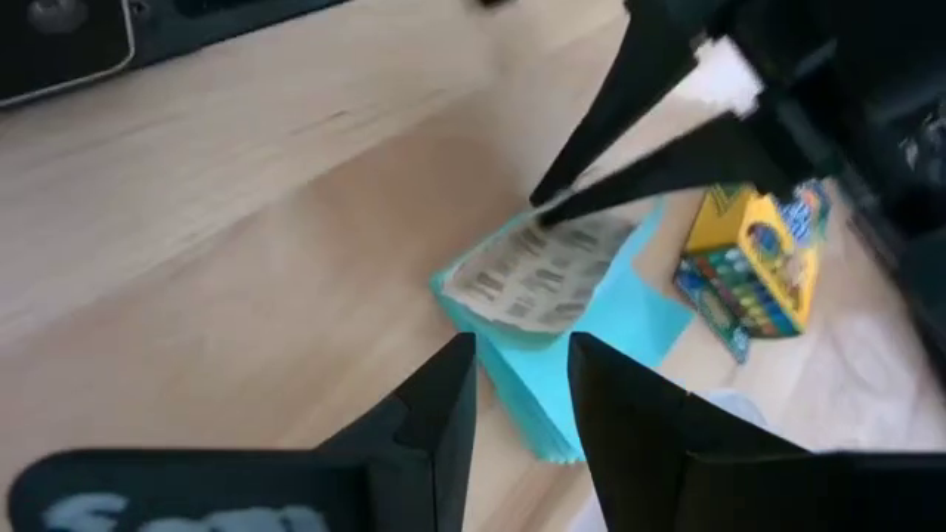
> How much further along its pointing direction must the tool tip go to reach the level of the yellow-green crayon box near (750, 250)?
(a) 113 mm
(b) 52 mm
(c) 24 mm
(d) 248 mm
(a) 113 mm
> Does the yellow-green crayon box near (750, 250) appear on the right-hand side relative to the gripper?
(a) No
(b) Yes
(b) Yes
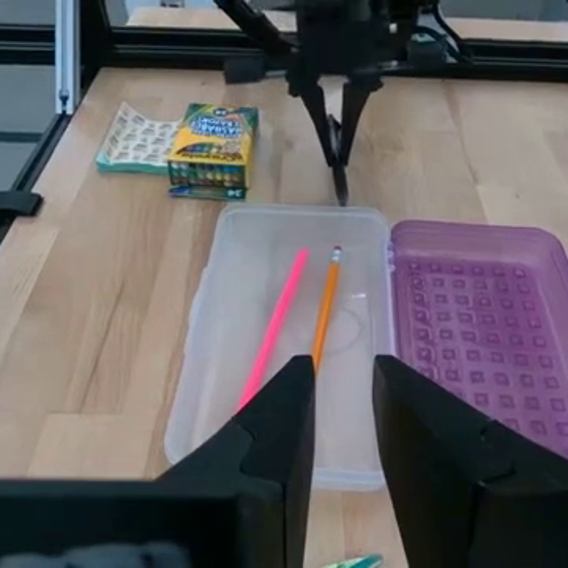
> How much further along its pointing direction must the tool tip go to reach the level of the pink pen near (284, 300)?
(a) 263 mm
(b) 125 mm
(a) 263 mm
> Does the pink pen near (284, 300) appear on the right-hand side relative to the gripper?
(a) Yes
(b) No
(b) No
